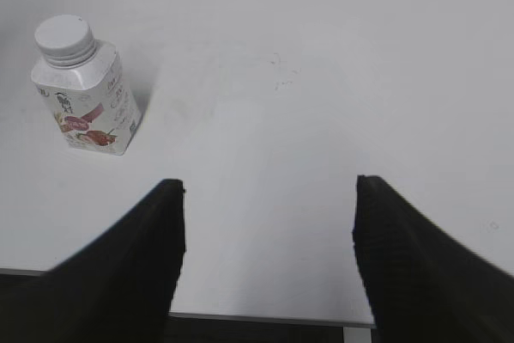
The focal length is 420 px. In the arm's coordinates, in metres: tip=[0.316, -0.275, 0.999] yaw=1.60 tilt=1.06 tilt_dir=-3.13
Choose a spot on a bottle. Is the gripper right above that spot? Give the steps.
Bottle: pixel (76, 74)
Going straight down, the gripper lands at: (258, 342)
Error right in the picture ≈ -0.134 m
Error up in the picture ≈ 0.159 m
Picture right, in the arm's axes = (cos(yaw), sin(yaw)) = (cos(1.60), sin(1.60)) = (-0.029, 1.000)
Picture up, in the arm's axes = (-sin(yaw), cos(yaw)) = (-1.000, -0.029)
Move = error right · picture right + error up · picture up = -0.134 · (-0.029, 1.000) + 0.159 · (-1.000, -0.029) = (-0.155, -0.139) m
Goal = tip + move = (0.316, -0.275) + (-0.155, -0.139) = (0.161, -0.414) m
Distance to move = √((-0.155)² + (-0.139)²) = 0.208 m
Lined up (within 0.02 m)? 0.208 ≥ 0.02, so no
